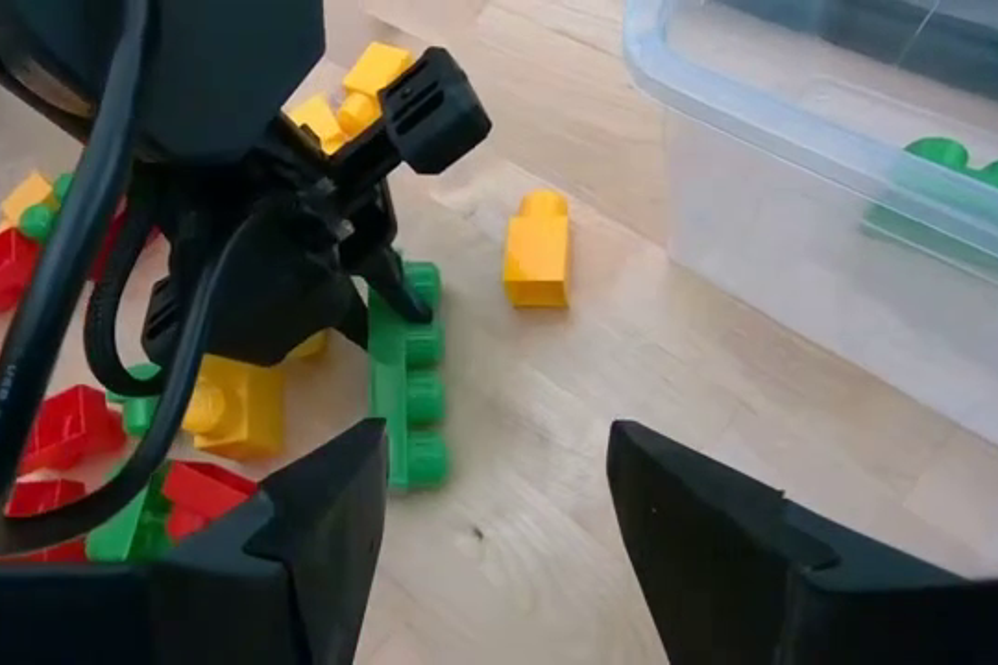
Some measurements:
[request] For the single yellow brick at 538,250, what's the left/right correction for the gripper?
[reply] right by 35 mm
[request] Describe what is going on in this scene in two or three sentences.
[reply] A black robotic gripper reaches down to a green toy block on a pale wooden surface, with red, yellow and green blocks scattered on the left. A clear bin with something green inside stands on the right. The dark jaws of another gripper, probably the one carrying the camera, show at the bottom of the view.
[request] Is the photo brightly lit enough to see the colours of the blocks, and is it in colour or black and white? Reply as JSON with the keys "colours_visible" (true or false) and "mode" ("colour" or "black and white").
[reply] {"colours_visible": true, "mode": "colour"}
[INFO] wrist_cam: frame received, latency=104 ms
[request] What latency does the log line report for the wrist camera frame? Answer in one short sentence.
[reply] The reported latency is 104 ms.
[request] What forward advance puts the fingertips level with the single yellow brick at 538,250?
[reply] approx. 202 mm
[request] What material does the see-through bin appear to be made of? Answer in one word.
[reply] Plastic
